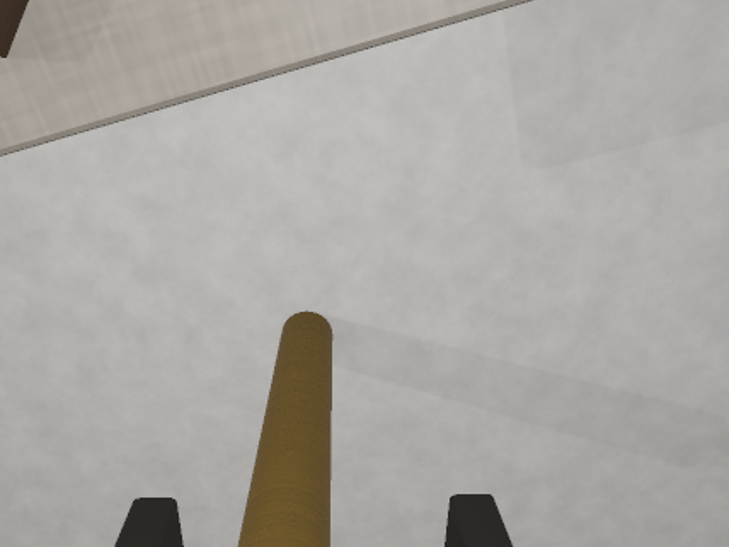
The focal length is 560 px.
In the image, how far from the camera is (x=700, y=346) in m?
1.027

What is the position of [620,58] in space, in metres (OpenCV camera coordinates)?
(0.365, -0.306, 0.861)

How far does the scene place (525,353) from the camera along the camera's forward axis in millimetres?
1015

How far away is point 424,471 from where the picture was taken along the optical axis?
1.093m

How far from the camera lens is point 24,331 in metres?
0.954

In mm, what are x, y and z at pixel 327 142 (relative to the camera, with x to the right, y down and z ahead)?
(-59, -200, 876)

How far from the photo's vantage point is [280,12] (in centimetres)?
20.3

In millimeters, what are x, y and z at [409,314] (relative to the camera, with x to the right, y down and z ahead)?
(76, 73, 979)

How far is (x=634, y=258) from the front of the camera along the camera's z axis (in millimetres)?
965

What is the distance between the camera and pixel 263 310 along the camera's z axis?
3.161ft

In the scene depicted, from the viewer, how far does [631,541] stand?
1173mm

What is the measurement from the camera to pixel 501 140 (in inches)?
35.04
